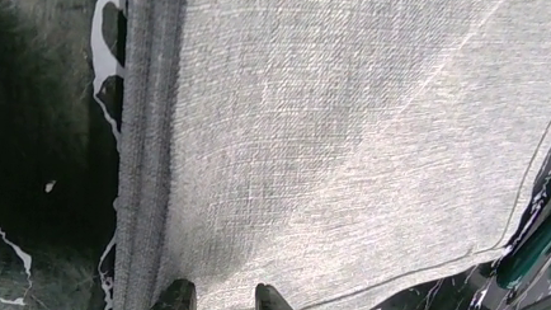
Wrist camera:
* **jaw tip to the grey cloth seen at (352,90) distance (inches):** 2.8
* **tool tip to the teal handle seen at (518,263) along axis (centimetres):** 11.8
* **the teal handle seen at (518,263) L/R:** right
